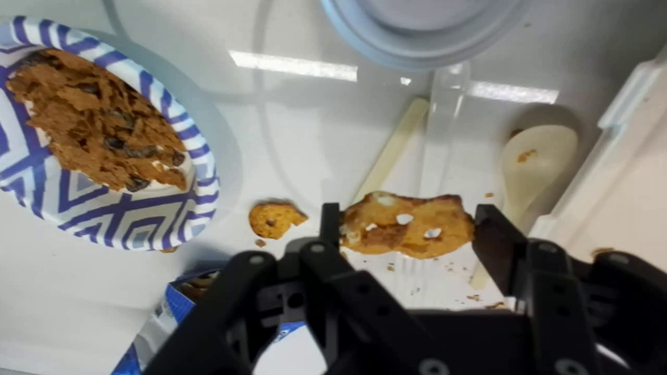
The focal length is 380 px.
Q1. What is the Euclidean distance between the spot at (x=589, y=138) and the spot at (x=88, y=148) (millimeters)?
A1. 287 mm

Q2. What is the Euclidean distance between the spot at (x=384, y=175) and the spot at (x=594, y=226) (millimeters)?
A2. 131 mm

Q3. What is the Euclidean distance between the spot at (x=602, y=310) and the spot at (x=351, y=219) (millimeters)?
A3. 87 mm

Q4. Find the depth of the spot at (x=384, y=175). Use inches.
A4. 9.2 in

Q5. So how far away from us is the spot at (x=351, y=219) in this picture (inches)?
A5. 6.1 in

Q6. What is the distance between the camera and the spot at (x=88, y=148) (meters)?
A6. 0.237 m

